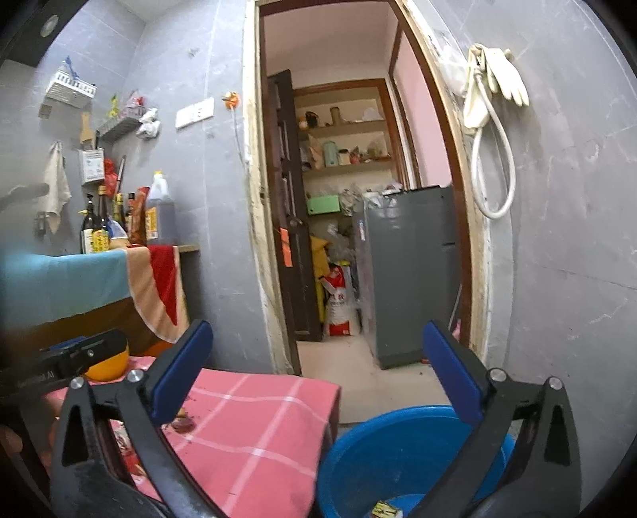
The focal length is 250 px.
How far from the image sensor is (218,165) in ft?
2.399

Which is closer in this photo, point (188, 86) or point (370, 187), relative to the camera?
point (188, 86)

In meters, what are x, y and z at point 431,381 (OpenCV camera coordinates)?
(0.531, 0.581, 0.906)

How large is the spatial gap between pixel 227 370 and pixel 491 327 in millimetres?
954

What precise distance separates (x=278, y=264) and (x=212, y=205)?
297 mm

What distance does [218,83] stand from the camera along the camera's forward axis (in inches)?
27.81

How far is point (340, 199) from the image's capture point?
6.058 ft

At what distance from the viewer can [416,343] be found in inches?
41.73

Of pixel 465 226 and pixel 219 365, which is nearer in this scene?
pixel 465 226

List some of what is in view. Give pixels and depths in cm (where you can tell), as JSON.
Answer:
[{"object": "small wrapper", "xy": [384, 509]}, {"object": "blue tub", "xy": [390, 450], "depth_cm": 29.7}, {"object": "grey appliance", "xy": [409, 271], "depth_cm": 103.6}]

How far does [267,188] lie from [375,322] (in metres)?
0.751

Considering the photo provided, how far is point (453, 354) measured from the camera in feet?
0.251

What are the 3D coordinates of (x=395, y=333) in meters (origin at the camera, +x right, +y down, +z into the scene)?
(0.381, 0.380, 1.065)

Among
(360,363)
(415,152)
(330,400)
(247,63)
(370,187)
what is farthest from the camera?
(370,187)

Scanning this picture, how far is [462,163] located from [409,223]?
406 mm

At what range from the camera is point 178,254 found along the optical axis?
24.73 inches

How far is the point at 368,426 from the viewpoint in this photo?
0.303m

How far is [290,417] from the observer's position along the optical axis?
0.244 meters
